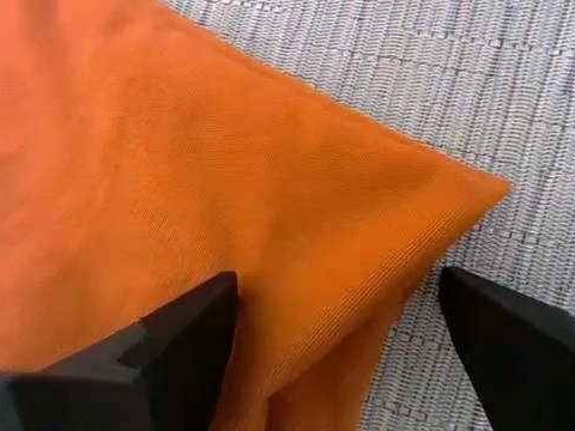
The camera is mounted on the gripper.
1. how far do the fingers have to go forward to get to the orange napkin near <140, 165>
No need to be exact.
about 0.03 m
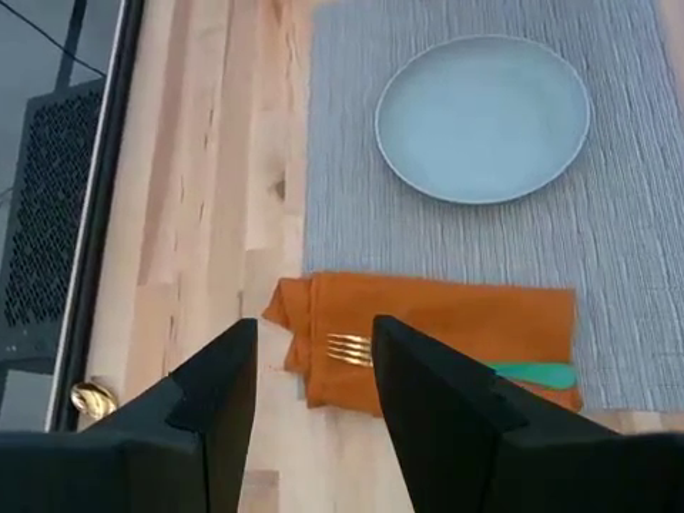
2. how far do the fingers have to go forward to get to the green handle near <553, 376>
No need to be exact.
about 0.22 m
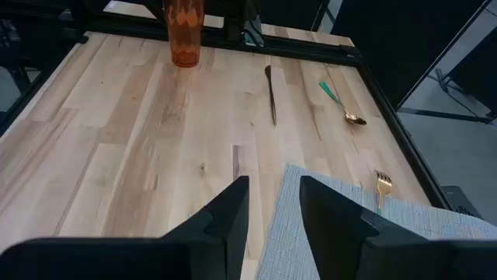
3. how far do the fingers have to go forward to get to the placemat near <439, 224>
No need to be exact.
about 0.24 m
